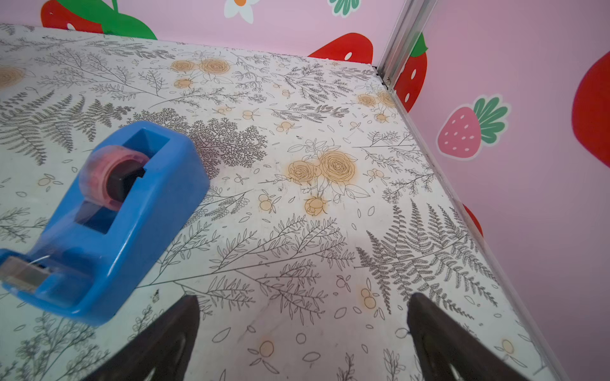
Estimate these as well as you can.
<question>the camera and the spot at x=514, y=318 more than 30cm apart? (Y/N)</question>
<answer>N</answer>
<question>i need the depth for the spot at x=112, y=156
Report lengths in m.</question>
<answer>Around 0.13m</answer>
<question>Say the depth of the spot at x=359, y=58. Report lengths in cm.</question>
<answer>Around 40cm</answer>
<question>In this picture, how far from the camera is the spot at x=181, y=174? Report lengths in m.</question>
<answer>Around 0.15m</answer>
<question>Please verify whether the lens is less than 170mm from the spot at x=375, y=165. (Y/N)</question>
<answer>N</answer>
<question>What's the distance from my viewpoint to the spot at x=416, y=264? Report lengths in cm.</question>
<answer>Around 18cm</answer>
